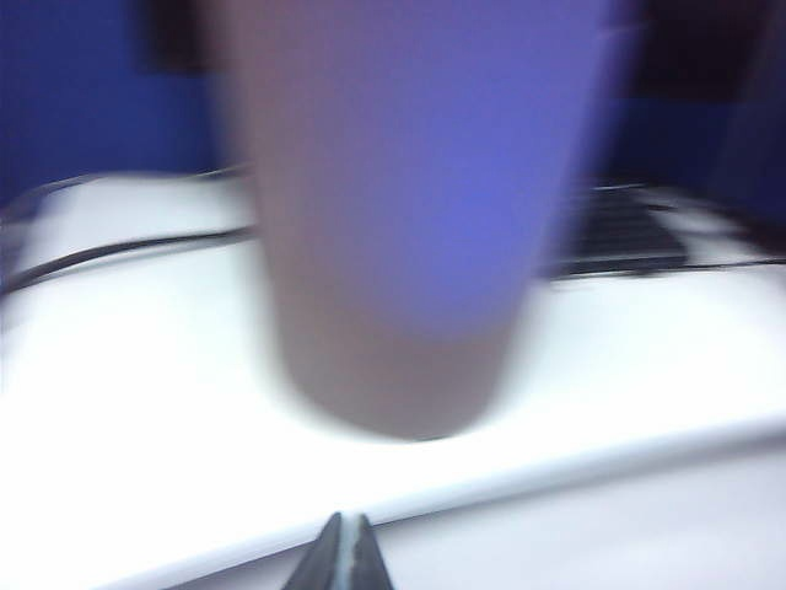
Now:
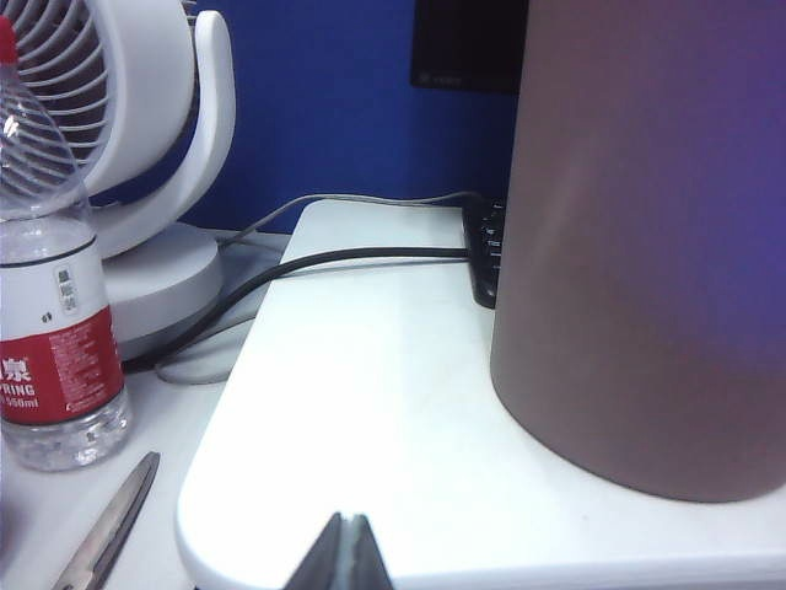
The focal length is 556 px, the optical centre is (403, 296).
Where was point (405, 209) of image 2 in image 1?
[185, 185]
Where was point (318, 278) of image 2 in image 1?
[85, 275]
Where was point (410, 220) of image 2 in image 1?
[190, 198]
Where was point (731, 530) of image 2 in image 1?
[450, 458]
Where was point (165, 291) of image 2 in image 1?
out of view
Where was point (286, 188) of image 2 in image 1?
[44, 170]
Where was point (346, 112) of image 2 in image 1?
[102, 84]
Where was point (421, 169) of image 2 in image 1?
[197, 141]
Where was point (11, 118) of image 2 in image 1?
out of view
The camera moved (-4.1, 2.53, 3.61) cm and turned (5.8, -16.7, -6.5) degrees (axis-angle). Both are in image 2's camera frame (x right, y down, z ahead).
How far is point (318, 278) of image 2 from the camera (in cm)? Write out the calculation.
Match in image 1: (85, 275)
Lens distortion: small
With the camera's turn undone = (85, 275) rotated by (-5.8, 16.7, 6.5) degrees = (275, 307)
Shift in x = 275 − 318 = -43 px
Pixels from centre = 275 − 403 = -128 px
Depth = (focal length × move right − pixels from centre × move ahead) ÷ shift = (556 × (-4.1) − (-128) × 3.61) ÷ (-43) = (-2279.6 − (-462.08)) ÷ (-43) = -1817.52 ÷ (-43) = 42.3 cm
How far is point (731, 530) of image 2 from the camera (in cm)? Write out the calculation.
Match in image 1: (450, 458)
Lens distortion: small
With the camera's turn undone = (450, 458) rotated by (-5.8, 16.7, 6.5) degrees = (602, 549)
Shift in x = 602 − 731 = -129 px
Pixels from centre = 602 − 403 = 199 px
Depth = (focal length × move right − pixels from centre × move ahead) ÷ shift = (556 × (-4.1) − 199 × 3.61) ÷ (-129) = (-2279.6 − 718.39) ÷ (-129) = -2997.99 ÷ (-129) = 23.2 cm
